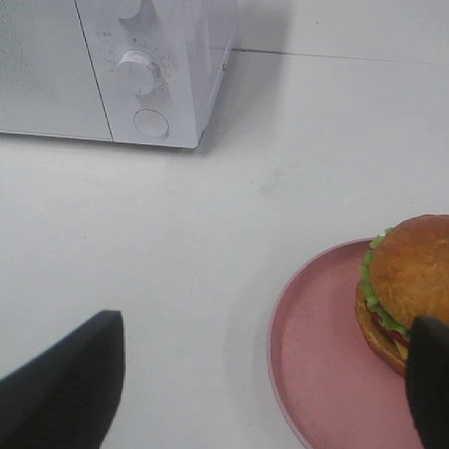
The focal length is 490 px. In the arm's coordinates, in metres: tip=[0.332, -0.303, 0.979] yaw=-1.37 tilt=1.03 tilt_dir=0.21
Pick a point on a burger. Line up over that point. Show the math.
Burger: pixel (439, 282)
Where the gripper would land: below the picture
Gap right in the picture ≈ 0.110 m
Gap up in the picture ≈ 0.112 m
Picture right, in the arm's axes = (cos(yaw), sin(yaw)) = (cos(-1.37), sin(-1.37)) = (0.199, -0.980)
Picture up, in the arm's axes = (-sin(yaw), cos(yaw)) = (0.980, 0.199)
Move = gap right × picture right + gap up × picture up = 0.110 × (0.199, -0.980) + 0.112 × (0.980, 0.199) = (0.132, -0.086) m
Goal = tip + move = (0.332, -0.303) + (0.132, -0.086) = (0.464, -0.389) m
Length of the move = √(0.132² + (-0.086)²) = 0.158 m
Lined up to begin with (within 0.02 m)? 0.158 ≥ 0.02, so no
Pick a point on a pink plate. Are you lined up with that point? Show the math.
Pink plate: pixel (325, 397)
Where the gripper would land: below the picture
Gap right in the picture ≈ 0.042 m
Gap up in the picture ≈ 0.069 m
Picture right, in the arm's axes = (cos(yaw), sin(yaw)) = (cos(-1.37), sin(-1.37)) = (0.199, -0.980)
Picture up, in the arm's axes = (-sin(yaw), cos(yaw)) = (0.980, 0.199)
Move = gap right × picture right + gap up × picture up = 0.042 × (0.199, -0.980) + 0.069 × (0.980, 0.199) = (0.076, -0.027) m
Goal = tip + move = (0.332, -0.303) + (0.076, -0.027) = (0.408, -0.330) m
Length of the move = √(0.076² + (-0.027)²) = 0.081 m
Lined up (within 0.02 m)? 0.081 ≥ 0.02, so no
